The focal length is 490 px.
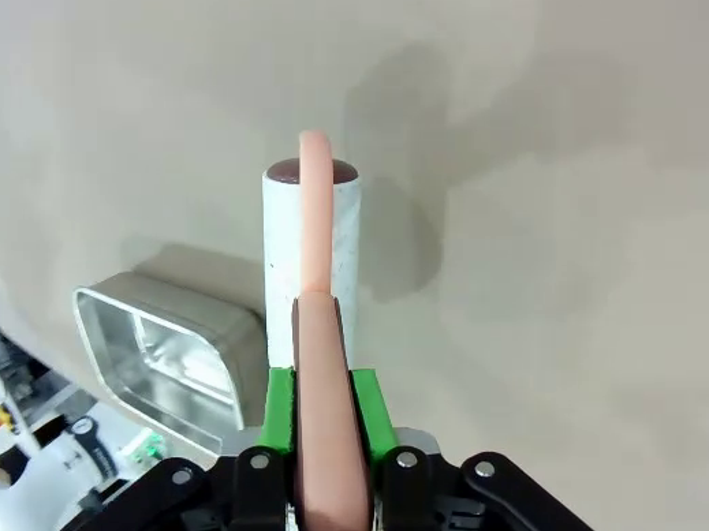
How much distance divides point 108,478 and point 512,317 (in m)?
0.798

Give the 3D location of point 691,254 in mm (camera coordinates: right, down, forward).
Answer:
(163, -6, 201)

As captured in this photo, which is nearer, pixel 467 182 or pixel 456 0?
pixel 456 0

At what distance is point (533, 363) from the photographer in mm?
268

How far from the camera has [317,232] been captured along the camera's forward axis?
0.179 m

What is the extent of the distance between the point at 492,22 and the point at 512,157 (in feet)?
0.216

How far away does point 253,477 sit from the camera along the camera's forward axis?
0.323ft

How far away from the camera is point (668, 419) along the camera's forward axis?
237mm

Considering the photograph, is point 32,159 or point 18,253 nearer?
point 32,159

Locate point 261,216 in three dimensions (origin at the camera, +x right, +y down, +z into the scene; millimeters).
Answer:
(-60, -32, 318)

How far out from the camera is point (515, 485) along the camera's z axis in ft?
0.317

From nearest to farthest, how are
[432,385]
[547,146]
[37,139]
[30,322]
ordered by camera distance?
1. [547,146]
2. [432,385]
3. [37,139]
4. [30,322]

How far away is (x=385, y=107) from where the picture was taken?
0.810 feet

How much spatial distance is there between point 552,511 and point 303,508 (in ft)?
0.176

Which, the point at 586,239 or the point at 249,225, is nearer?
the point at 586,239

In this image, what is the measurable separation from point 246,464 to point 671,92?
0.218 meters

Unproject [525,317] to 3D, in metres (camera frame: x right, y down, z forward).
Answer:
(0.094, 0.028, 0.260)

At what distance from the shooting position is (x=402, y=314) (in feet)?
0.974

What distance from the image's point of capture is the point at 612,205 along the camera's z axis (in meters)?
0.213

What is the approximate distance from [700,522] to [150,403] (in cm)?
46.2

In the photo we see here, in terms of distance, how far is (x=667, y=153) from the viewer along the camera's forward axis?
0.625 feet

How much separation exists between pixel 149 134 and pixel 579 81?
11.35 inches

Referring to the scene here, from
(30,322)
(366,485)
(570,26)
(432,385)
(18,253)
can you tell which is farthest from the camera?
(30,322)
